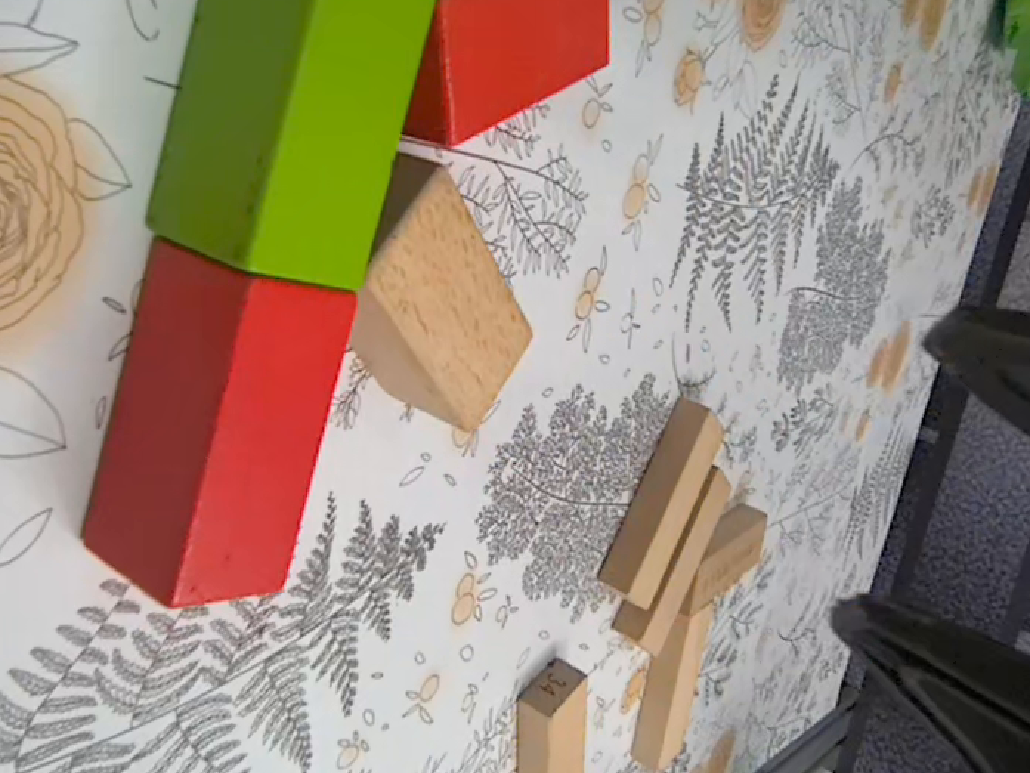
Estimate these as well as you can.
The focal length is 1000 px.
Query: how wide the red block @ (232, 367) is?
A) 0.039 m
B) 0.024 m
C) 0.061 m
D) 0.015 m
Result: A
Query: How much does the red block @ (232, 367) measure along its longest side?
A) 0.170 m
B) 0.082 m
C) 0.118 m
D) 0.057 m
Result: D
Query: Between the red block @ (232, 367) and the tan block @ (439, 342), what's closest to the camera?
A) the red block
B) the tan block
Result: A
